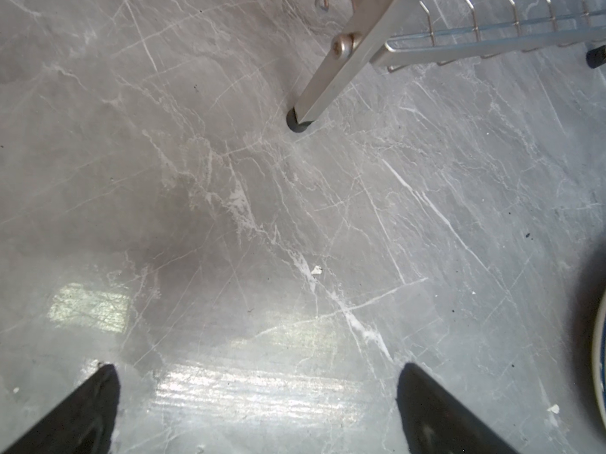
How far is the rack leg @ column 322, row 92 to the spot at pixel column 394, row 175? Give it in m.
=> 0.099 m
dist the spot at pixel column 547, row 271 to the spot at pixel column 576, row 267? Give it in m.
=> 0.036 m
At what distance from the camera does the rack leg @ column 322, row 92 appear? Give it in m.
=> 0.150 m
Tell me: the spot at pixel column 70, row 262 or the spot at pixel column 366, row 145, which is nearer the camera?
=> the spot at pixel column 70, row 262
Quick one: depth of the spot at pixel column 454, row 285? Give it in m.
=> 0.247 m
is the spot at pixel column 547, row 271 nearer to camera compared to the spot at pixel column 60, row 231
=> nope
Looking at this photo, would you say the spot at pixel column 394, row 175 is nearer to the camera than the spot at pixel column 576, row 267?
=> yep
